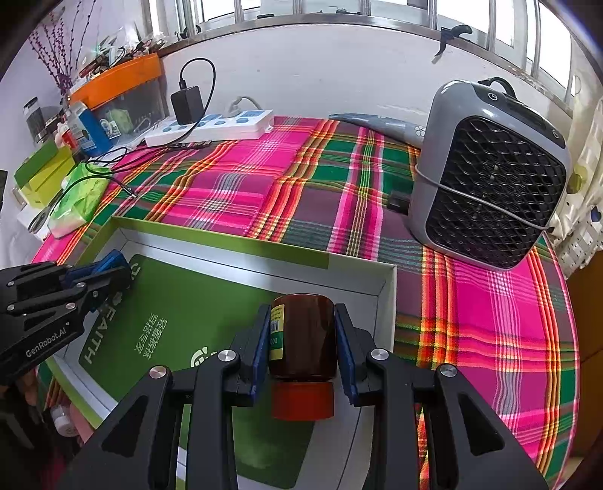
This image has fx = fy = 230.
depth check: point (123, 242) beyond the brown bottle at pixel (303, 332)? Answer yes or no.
yes
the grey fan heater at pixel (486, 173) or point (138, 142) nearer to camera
the grey fan heater at pixel (486, 173)
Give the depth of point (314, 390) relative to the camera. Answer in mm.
~83 mm
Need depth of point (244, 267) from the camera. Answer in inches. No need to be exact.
~6 in
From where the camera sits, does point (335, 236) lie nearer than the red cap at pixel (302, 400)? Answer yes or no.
no
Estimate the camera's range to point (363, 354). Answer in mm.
~76 mm
